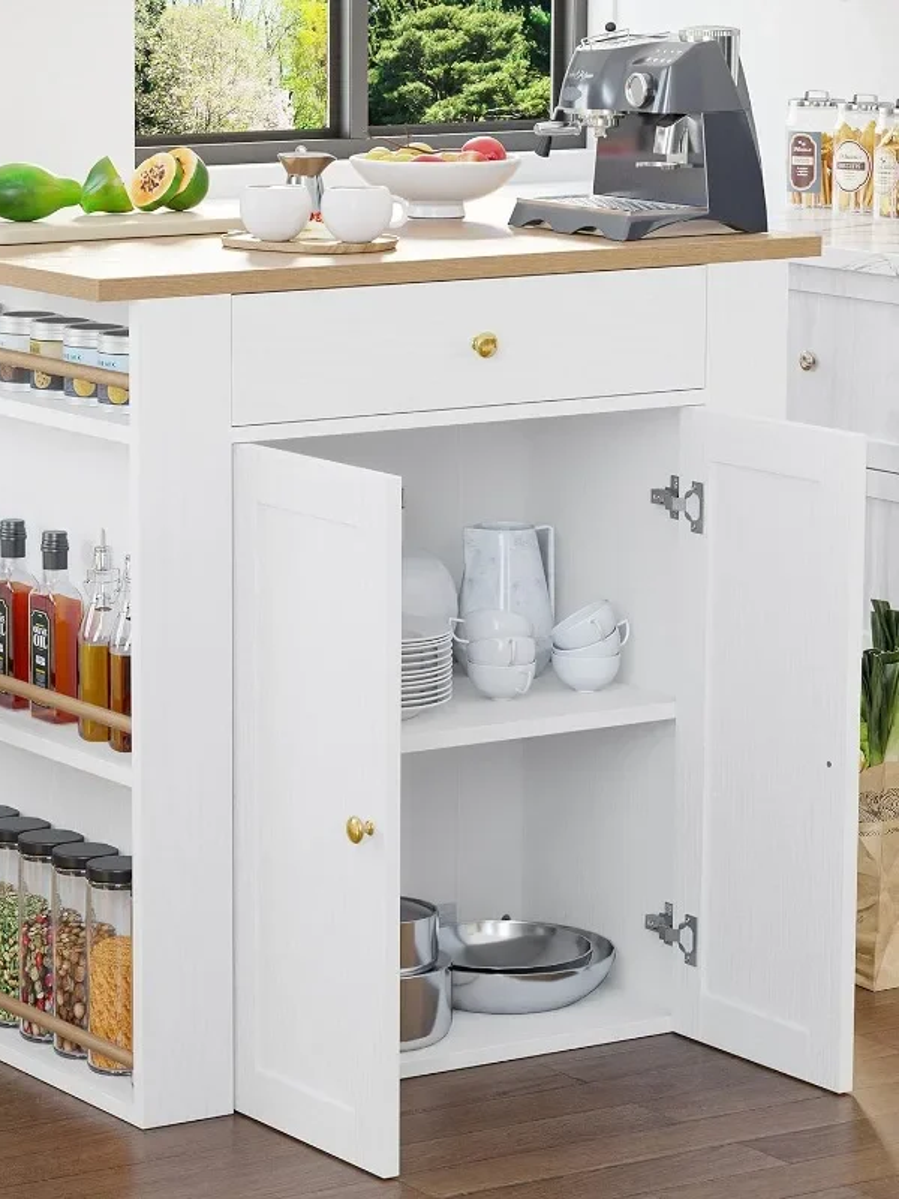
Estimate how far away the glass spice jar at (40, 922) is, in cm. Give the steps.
Endpoints: (52, 828), (20, 1034)
True size ≈ 26.2 cm
Size in pixels = √((52 − 20)² + (1034 − 828)²) = 208 px
Focal length ≈ 3760 px
Distance = focal length × true size ÷ size in pixels = 3760 × 26.2 ÷ 208 = 473.6 cm
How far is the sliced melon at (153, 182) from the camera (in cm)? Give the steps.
Endpoints: (154, 154), (154, 211)
True size ≈ 7.6 cm
Size in pixels = 211 − 154 = 57 px
Distance = focal length × true size ÷ size in pixels = 3760 × 7.6 ÷ 57 = 501.3 cm
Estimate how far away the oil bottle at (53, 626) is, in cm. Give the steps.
Endpoints: (56, 529), (55, 723)
True size ≈ 23.8 cm
Size in pixels = √((56 − 55)² + (723 − 529)²) = 194 px
Distance = focal length × true size ÷ size in pixels = 3760 × 23.8 ÷ 194 = 461.3 cm
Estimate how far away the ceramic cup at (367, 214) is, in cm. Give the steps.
Endpoints: (321, 214), (405, 214)
True size ≈ 10.2 cm
Size in pixels = 405 − 321 = 84 px
Distance = focal length × true size ÷ size in pixels = 3760 × 10.2 ÷ 84 = 456.6 cm
